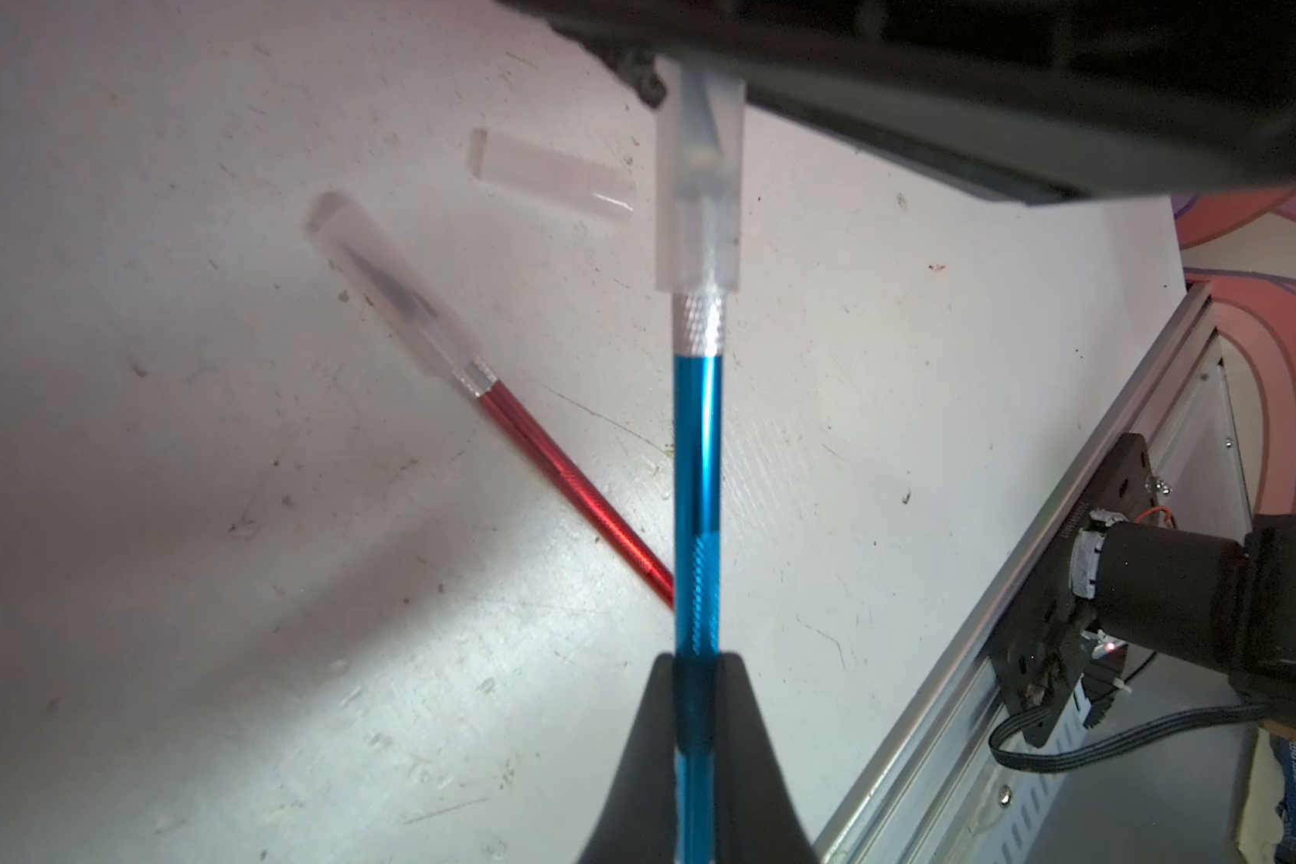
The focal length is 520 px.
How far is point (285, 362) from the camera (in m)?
0.113
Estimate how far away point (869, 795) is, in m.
0.214
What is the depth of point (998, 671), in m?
0.262
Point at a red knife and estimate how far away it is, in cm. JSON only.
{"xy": [574, 490], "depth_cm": 14.4}
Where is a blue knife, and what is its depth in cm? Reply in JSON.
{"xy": [695, 459], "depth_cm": 8.5}
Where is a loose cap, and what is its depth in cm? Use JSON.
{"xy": [552, 173], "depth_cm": 14.3}
